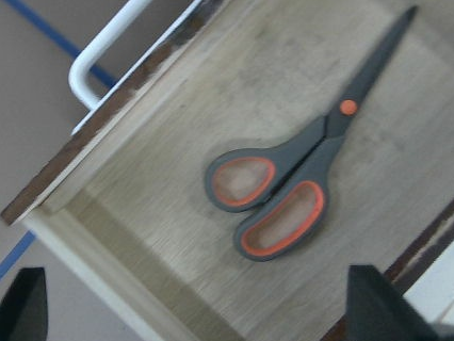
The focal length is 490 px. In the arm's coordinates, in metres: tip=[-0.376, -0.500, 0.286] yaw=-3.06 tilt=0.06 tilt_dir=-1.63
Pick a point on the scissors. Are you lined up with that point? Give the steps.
Scissors: pixel (281, 178)
Where the gripper would land: (171, 209)
Gap right in the image ≈ 0.072 m
Gap up in the image ≈ 0.022 m
Image right, in the arm's axes = (cos(yaw), sin(yaw)) = (cos(-3.06), sin(-3.06)) = (-0.997, -0.082)
Image up, in the arm's axes = (-sin(yaw), cos(yaw)) = (0.082, -0.997)
Move = gap right * image right + gap up * image up = 0.072 * (-0.997, -0.082) + 0.022 * (0.082, -0.997) = (-0.070, -0.028) m
Goal = tip + move = (-0.376, -0.500) + (-0.070, -0.028) = (-0.446, -0.528) m
Distance to move = sqrt((-0.070)^2 + (-0.028)^2) = 0.075 m
Lined up (within 0.02 m)? 0.075 >= 0.02, so no
